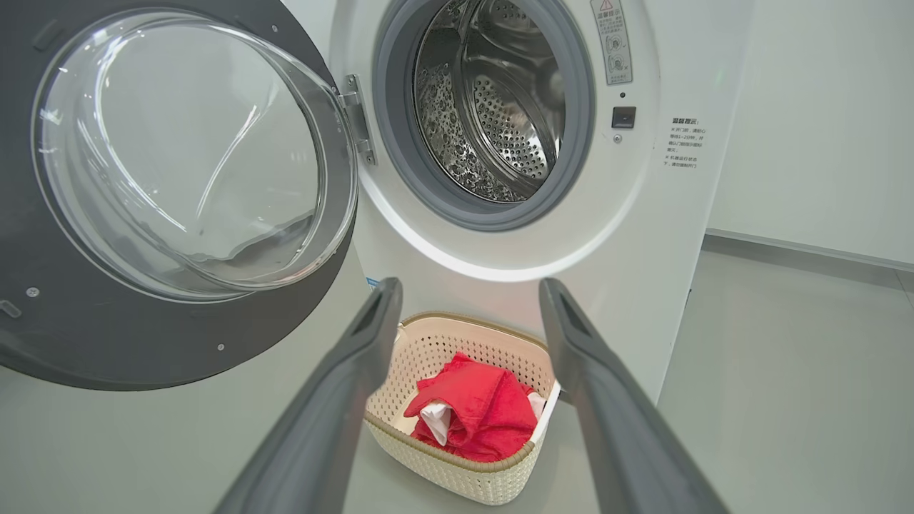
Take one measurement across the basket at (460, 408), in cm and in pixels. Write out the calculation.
Real span ~ 23.7 cm
Edges: (431, 480), (494, 326)
Apparent span = sqrt((494 - 431)**2 + (480 - 326)**2) = 166 px
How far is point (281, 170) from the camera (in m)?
0.43
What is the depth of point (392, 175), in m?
0.52
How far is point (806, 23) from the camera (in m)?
0.61
